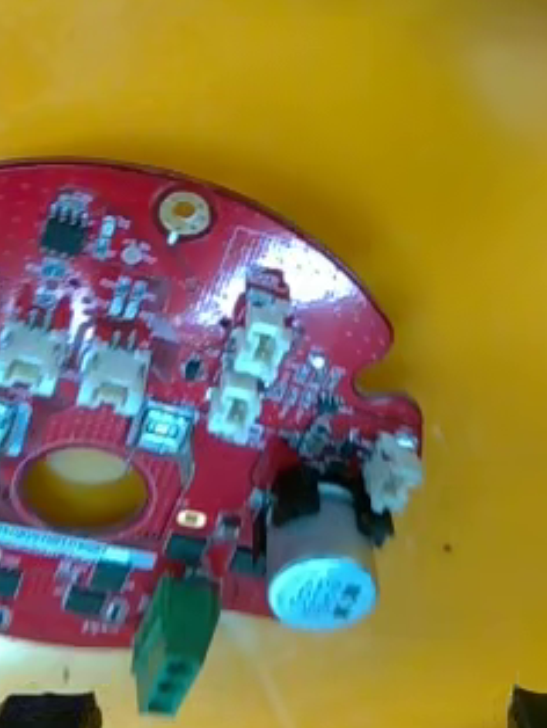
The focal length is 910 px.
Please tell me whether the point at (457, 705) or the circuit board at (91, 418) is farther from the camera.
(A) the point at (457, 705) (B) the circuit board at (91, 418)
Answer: (A) the point at (457, 705)
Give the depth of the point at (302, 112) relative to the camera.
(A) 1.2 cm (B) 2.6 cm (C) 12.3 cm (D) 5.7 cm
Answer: (C) 12.3 cm
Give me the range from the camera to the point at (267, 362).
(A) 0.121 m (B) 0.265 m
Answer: (A) 0.121 m
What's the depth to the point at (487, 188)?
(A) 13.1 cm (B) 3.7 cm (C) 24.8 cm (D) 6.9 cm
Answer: (A) 13.1 cm
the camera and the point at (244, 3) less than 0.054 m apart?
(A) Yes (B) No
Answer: (B) No
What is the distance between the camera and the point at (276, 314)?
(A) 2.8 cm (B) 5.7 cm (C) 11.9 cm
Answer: (C) 11.9 cm
